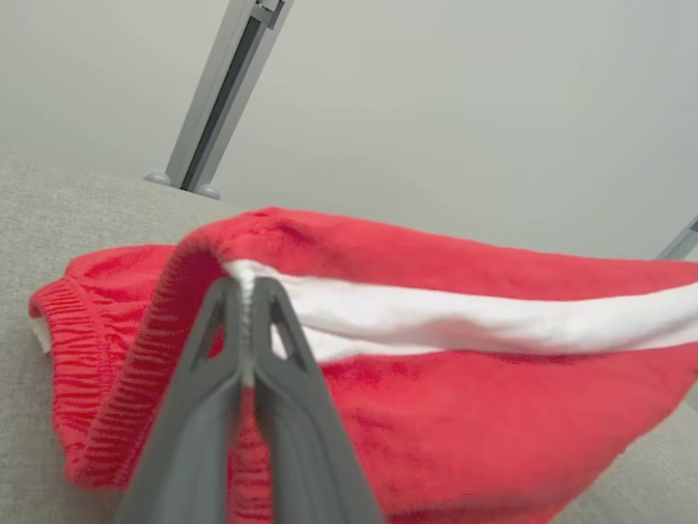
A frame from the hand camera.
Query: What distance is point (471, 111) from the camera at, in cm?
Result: 81.0 centimeters.
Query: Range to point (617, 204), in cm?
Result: 105.3 centimeters.
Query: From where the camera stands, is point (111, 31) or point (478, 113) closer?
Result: Point (111, 31).
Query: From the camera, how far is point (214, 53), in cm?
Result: 61.2 centimeters.
